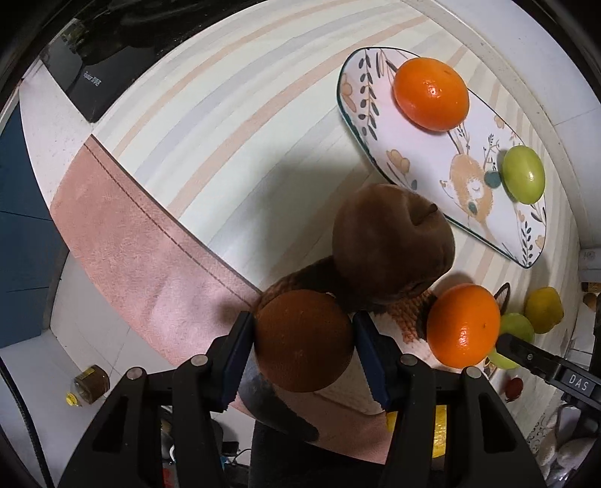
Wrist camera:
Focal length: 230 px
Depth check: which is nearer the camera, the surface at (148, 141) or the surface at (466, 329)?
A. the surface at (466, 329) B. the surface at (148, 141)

A

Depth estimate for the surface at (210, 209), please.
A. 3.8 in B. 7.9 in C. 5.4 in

C

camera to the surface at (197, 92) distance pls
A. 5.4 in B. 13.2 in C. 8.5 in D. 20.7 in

A

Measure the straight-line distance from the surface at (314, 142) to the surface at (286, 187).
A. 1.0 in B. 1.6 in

B

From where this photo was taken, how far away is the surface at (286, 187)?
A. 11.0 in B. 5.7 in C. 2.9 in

B

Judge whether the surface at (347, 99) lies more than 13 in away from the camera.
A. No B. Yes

A

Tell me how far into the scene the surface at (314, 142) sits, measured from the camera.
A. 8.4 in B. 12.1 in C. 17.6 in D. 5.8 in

D

